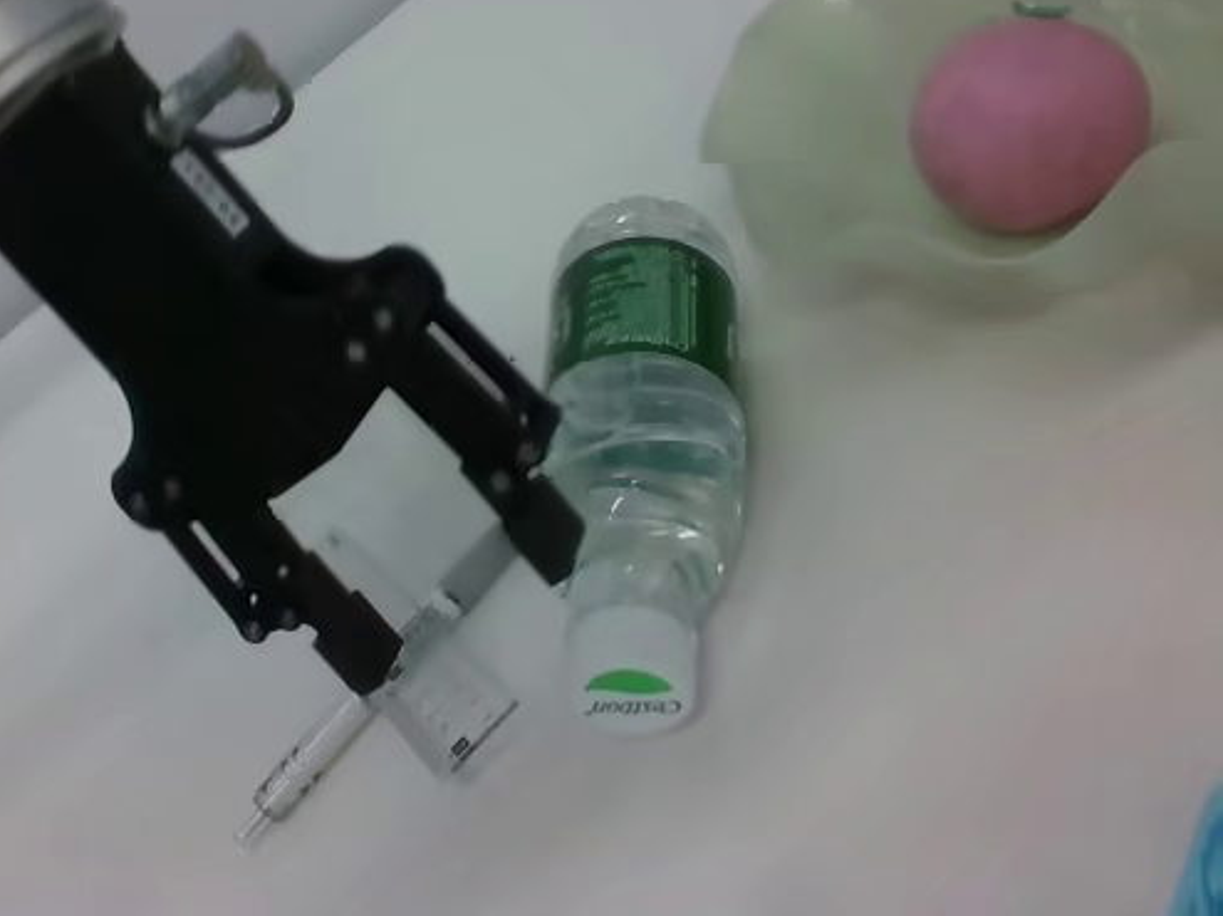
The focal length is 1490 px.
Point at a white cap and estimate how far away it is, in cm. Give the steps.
Position in the image: (632, 654)
Opposite edges: (633, 607), (633, 734)
Size in pixels = 734 - 607 = 127 px
Actual size: about 3.3 cm
Distance from the camera = focal length * actual size / size in pixels = 1490 * 3.3 / 127 = 38.7 cm
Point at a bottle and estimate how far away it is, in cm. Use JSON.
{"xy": [647, 446], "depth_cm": 39.8}
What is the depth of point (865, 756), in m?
0.36
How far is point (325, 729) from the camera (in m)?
0.45
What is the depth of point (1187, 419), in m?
0.38
